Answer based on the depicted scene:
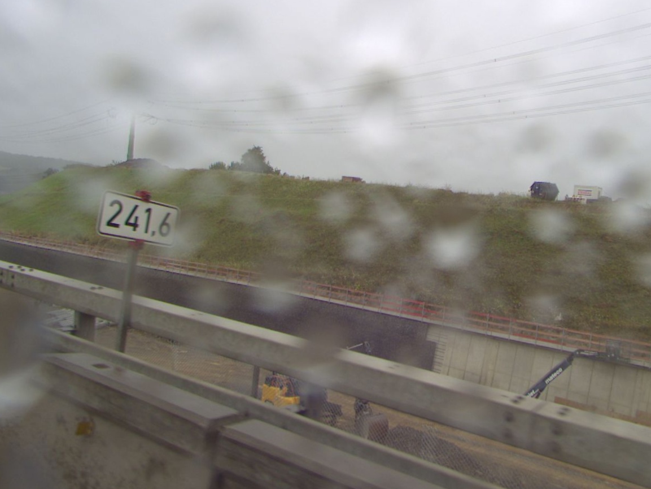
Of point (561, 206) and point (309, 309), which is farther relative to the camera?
point (561, 206)

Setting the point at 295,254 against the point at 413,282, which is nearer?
the point at 413,282

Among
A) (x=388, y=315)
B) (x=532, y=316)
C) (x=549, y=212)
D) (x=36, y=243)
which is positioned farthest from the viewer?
(x=549, y=212)

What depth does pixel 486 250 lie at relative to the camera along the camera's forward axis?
161 ft

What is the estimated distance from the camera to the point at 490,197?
202ft

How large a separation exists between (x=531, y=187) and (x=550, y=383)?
40615mm

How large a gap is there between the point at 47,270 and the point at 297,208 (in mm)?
69074

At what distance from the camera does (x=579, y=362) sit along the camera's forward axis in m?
34.4

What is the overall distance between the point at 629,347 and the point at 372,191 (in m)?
45.4

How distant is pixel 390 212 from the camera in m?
62.3

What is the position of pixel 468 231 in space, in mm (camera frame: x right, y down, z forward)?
(13921, -1189, 52894)

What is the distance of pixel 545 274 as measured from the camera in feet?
144

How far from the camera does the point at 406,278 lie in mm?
49032

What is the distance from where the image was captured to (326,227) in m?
64.4

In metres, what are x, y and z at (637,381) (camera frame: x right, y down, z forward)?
(19.05, 8.04, 31.96)

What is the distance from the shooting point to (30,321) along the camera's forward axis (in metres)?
19.5

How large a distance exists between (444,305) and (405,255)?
31.3ft

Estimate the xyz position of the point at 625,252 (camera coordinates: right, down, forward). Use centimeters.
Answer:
(2448, 65, 4286)

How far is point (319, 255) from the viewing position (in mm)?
58991

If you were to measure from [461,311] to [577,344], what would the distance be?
10.6 m

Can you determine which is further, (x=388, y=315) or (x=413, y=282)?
(x=413, y=282)

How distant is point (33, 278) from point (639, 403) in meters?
36.2

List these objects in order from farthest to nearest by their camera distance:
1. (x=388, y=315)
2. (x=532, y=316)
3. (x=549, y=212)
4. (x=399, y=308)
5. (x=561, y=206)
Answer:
(x=561, y=206)
(x=549, y=212)
(x=399, y=308)
(x=388, y=315)
(x=532, y=316)
